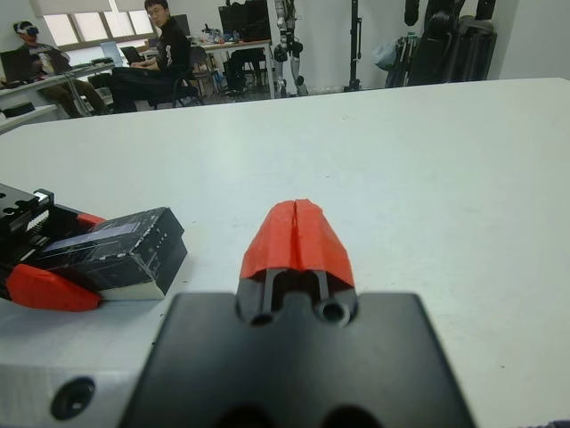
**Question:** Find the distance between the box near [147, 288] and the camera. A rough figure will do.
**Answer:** about 18 centimetres

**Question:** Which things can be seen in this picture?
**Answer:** There are two red-tipped grippers, a dark box, a white table, seated people, desks, computers, a window and some dark stands.

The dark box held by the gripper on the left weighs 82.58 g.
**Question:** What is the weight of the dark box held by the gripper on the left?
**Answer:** 82.58 g

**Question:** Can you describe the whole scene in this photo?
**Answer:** A gripper with red fingertips points out over a large white table, while another red-tipped gripper on the left holds a dark box. In the background, people sit at desks with computers near a window, and dark equipment stands along the far wall.

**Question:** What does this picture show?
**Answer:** It shows a gripper's view across a white table in a workspace, with a second gripper holding a dark box on the left.

